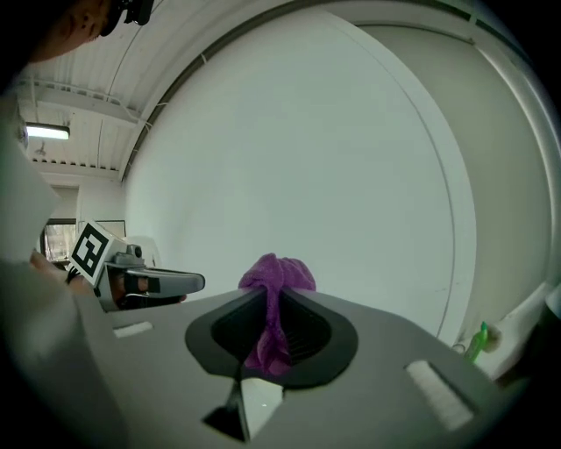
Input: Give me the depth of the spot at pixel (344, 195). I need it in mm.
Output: roughly 296 mm
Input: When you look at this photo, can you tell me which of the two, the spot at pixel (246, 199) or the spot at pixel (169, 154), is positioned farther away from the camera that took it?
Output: the spot at pixel (169, 154)
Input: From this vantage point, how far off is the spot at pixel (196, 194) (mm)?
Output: roughly 516 mm
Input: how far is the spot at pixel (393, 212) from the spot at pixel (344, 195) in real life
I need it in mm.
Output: roughly 123 mm
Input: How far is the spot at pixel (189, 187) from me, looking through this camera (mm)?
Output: roughly 542 mm
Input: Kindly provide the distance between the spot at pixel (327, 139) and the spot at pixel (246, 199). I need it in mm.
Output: roughly 290 mm
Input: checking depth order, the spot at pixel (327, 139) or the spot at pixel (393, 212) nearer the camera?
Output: the spot at pixel (393, 212)
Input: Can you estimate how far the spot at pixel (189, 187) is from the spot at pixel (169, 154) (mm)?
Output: roughly 437 mm
